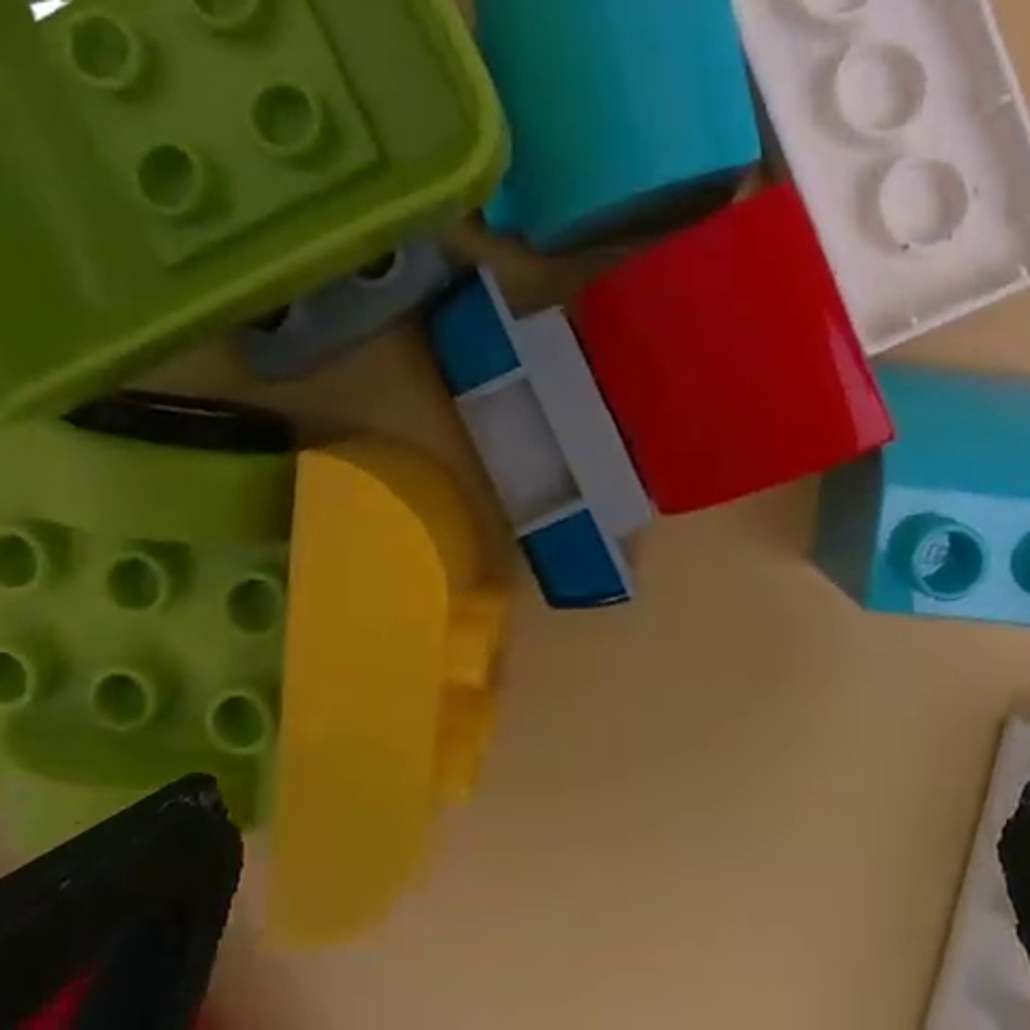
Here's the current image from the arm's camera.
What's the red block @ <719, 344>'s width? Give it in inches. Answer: roughly 1.3 inches
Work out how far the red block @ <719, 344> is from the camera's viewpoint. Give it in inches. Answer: roughly 4.0 inches
